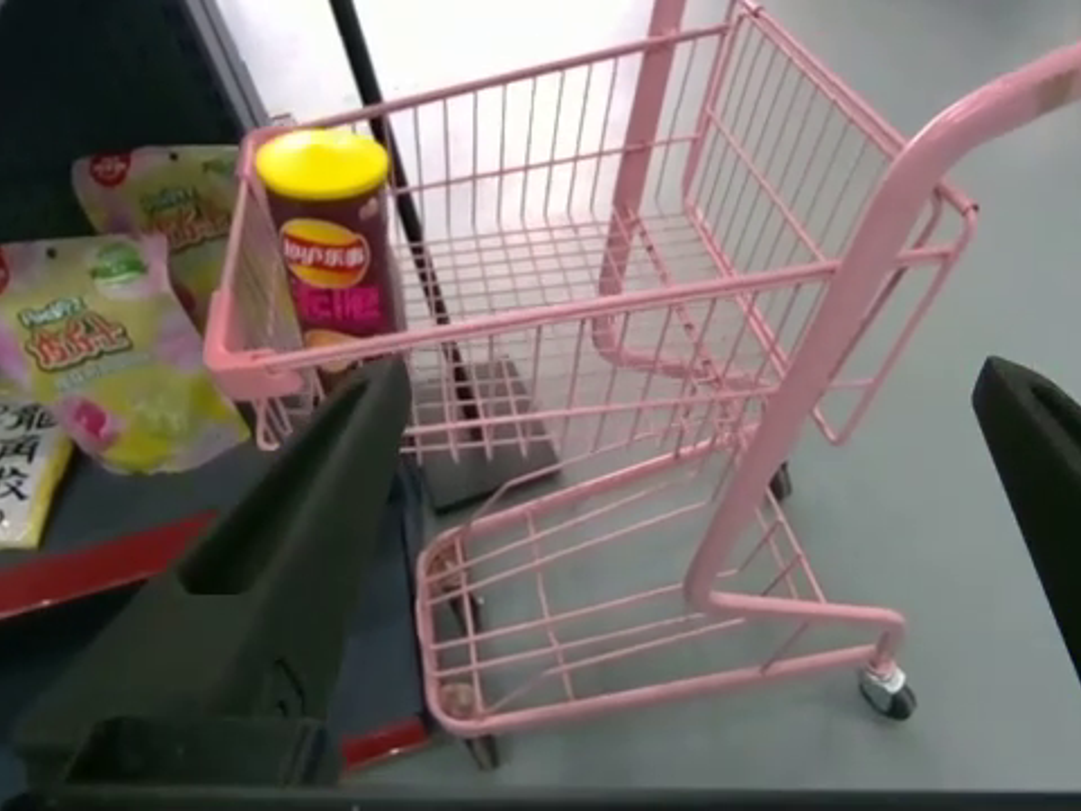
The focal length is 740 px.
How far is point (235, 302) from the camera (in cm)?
48.1
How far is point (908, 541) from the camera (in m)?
1.15
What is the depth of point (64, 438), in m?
0.65
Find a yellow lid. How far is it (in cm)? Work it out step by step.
Location: (316, 165)
Opposite edges: (255, 164), (388, 164)
Size in the image = 388 - 255 = 133 px
Physical size: about 7.0 cm
Distance = focal length * physical size / size in the image = 740 * 7.0 / 133 = 38.9 cm
